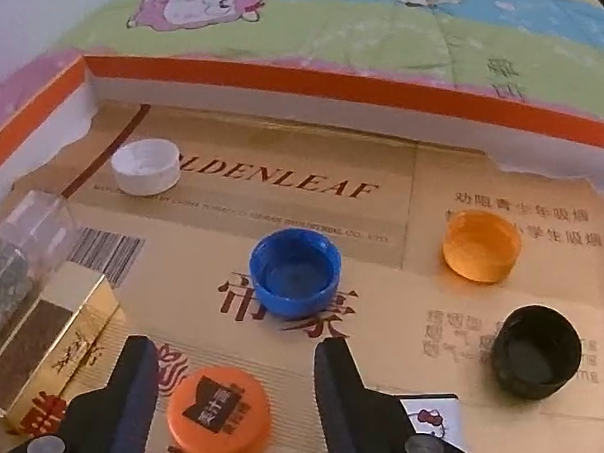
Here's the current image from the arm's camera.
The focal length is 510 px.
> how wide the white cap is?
around 31mm
